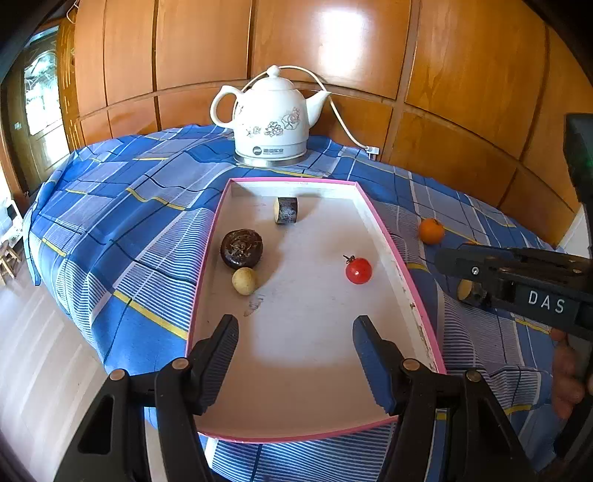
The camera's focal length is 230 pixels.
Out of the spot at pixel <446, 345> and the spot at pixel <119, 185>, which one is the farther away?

the spot at pixel <119, 185>

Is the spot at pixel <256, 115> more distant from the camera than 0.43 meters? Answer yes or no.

no

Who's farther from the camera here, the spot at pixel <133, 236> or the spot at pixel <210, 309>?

the spot at pixel <133, 236>

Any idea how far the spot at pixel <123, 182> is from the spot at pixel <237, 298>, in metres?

roughly 0.402 meters

